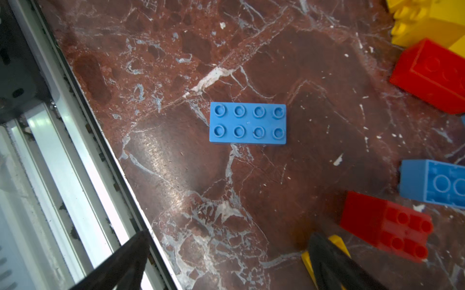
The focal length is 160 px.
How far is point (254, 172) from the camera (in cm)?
15.3
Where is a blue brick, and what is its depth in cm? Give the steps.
Pixel: (249, 123)
Edges: (210, 122), (286, 124)
Span in the image = √((286 − 210)² + (124 − 122)²) = 76 px
True span ≈ 6.3 cm
Distance = focal length × true span / span in the image = 160 × 6.3 / 76 = 13.3 cm
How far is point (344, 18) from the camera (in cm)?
16.3
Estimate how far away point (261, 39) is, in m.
0.161
